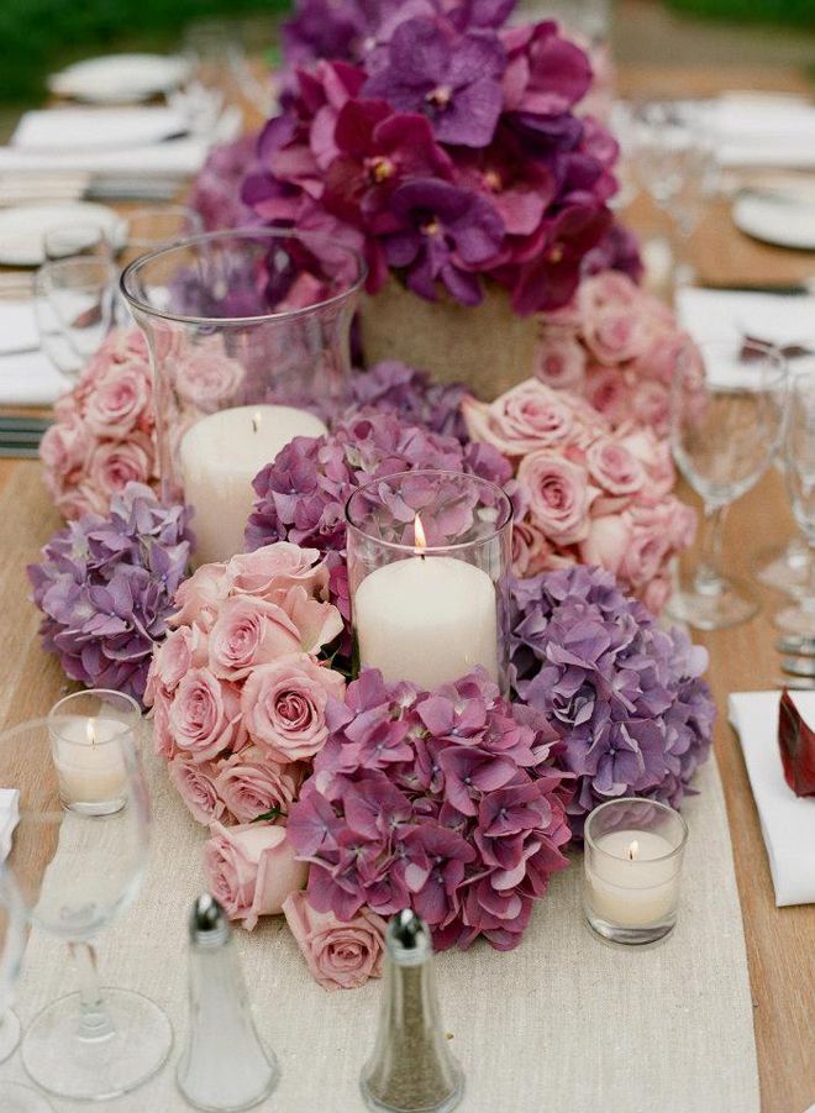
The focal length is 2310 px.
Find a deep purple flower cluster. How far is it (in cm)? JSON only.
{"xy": [432, 808], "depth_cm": 119.4}
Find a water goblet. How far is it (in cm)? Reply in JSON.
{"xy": [723, 458], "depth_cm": 149.6}
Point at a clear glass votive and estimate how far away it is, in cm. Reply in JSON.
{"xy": [240, 360], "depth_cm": 139.9}
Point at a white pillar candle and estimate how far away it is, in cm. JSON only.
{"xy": [234, 468], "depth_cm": 139.3}
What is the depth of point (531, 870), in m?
1.211
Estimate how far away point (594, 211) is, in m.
1.550
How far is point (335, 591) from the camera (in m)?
1.294
